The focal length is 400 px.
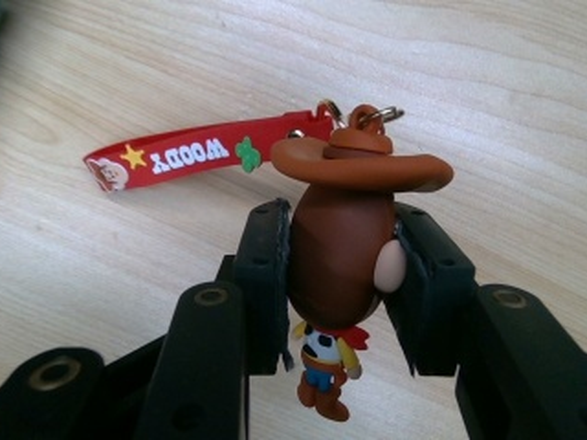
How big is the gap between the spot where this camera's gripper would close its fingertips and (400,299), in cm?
2.8

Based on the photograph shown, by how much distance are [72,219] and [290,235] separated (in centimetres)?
13.2

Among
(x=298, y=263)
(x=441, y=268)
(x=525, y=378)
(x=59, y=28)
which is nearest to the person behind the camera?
(x=525, y=378)

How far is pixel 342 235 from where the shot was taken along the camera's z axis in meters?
0.089

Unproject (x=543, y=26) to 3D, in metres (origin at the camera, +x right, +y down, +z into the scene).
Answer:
(0.120, -0.093, 0.187)

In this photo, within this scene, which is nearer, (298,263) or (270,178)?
(298,263)

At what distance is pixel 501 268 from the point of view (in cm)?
18.9

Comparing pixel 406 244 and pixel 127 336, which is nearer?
pixel 406 244

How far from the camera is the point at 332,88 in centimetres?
18.5

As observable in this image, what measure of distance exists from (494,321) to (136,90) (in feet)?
0.576

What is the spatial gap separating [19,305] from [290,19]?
0.595 feet

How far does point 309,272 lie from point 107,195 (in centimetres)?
12.9

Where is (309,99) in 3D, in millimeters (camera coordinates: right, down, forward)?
(7, -56, 185)

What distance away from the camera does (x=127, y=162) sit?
16.7 cm

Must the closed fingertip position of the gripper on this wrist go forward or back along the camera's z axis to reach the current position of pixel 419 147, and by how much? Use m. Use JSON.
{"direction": "forward", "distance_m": 0.075}

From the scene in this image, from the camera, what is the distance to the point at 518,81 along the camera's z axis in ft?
0.614

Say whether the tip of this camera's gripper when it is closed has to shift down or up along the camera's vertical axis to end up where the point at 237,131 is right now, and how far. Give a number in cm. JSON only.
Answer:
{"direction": "up", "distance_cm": 4.2}

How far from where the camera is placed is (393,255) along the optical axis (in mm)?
89

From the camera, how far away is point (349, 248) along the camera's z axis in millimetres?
89

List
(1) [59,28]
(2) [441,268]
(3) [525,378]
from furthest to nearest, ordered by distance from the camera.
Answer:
1. (1) [59,28]
2. (2) [441,268]
3. (3) [525,378]

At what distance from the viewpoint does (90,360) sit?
2.35 inches

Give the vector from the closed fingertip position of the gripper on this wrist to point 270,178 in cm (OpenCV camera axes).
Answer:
(-2.2, -2.6, 7.3)

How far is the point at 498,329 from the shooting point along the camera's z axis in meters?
0.063

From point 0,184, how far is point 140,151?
7.4 cm

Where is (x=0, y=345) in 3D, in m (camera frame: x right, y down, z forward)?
(-0.134, 0.058, 0.184)

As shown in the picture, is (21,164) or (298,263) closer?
(298,263)
